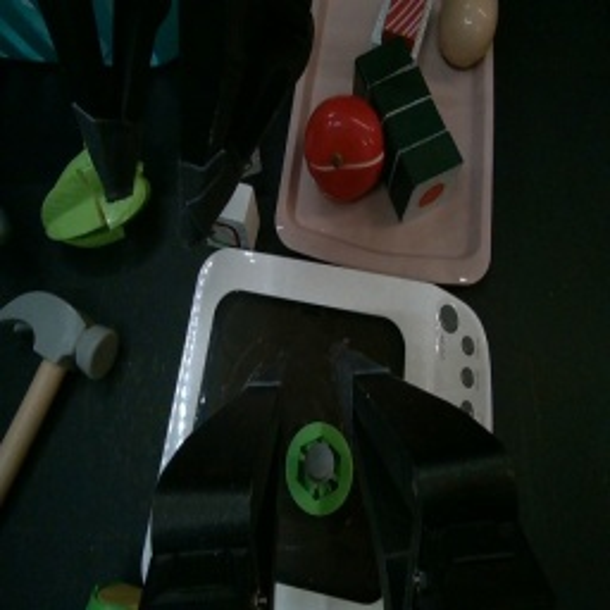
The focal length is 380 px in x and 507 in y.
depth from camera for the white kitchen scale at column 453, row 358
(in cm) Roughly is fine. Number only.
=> 22
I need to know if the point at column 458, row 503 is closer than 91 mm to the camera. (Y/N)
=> Y
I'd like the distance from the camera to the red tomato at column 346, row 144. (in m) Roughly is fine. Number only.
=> 0.24
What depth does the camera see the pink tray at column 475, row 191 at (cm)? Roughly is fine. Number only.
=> 27
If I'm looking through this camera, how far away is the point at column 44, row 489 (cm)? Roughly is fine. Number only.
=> 23
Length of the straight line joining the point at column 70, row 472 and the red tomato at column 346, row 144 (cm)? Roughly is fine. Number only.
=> 24
